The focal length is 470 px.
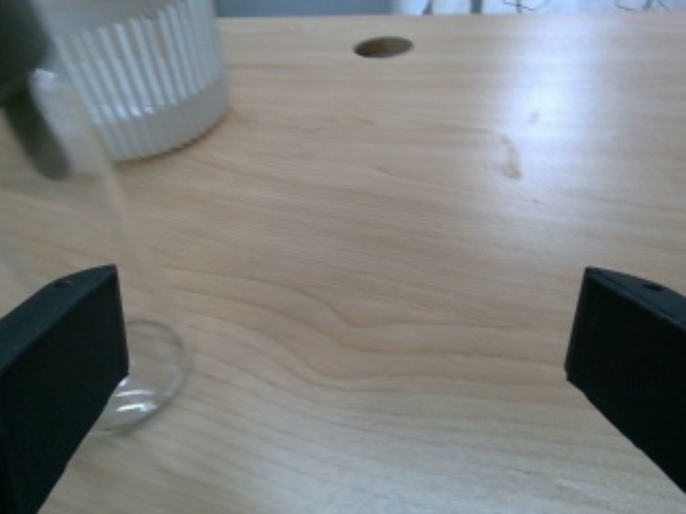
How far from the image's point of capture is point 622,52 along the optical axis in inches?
13.86

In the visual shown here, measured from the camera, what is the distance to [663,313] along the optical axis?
75 millimetres

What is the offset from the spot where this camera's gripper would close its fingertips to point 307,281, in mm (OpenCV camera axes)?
(-15, 4, 94)

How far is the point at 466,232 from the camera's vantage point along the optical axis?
22.3 centimetres

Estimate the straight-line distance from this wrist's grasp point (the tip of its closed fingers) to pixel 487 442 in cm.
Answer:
7.9

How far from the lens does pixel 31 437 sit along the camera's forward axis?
60 mm

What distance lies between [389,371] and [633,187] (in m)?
0.16

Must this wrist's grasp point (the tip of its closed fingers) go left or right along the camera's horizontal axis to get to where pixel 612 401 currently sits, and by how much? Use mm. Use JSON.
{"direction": "right", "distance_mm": 48}

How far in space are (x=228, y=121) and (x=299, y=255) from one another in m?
0.16

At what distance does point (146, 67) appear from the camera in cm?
25.9

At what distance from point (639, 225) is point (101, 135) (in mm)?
290

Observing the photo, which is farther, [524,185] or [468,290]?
[524,185]

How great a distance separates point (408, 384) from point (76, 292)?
0.395ft

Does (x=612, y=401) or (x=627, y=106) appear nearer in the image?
(x=612, y=401)

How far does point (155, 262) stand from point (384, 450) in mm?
141

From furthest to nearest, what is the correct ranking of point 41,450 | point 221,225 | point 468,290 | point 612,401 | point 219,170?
point 219,170
point 221,225
point 468,290
point 612,401
point 41,450

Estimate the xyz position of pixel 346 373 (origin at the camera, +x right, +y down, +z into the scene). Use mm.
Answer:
(1, 43, 172)

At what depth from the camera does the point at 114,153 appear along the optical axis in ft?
0.93

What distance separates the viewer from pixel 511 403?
160mm

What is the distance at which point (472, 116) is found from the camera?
0.30m

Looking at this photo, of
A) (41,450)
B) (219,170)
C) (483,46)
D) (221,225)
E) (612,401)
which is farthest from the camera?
(483,46)

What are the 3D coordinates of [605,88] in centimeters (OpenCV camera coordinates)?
(16.8, -10.9, 31.4)

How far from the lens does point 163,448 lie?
154 millimetres

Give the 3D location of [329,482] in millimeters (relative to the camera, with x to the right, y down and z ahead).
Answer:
(-5, 70, 143)

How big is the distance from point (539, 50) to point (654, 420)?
358 millimetres

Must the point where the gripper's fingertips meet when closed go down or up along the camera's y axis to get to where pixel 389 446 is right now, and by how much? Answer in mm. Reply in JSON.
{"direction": "down", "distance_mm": 54}

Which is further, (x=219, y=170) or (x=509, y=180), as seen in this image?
(x=219, y=170)
